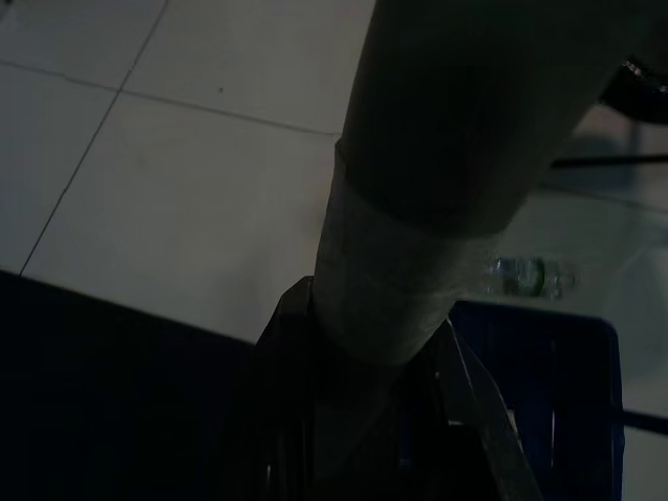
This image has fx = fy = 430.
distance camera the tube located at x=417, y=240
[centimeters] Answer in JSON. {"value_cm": 5.4}
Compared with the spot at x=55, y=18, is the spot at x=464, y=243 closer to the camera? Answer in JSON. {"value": true}
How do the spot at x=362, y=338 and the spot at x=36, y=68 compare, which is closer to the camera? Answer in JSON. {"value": "spot at x=362, y=338"}
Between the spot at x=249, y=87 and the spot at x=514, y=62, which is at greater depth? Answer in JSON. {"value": "spot at x=249, y=87"}
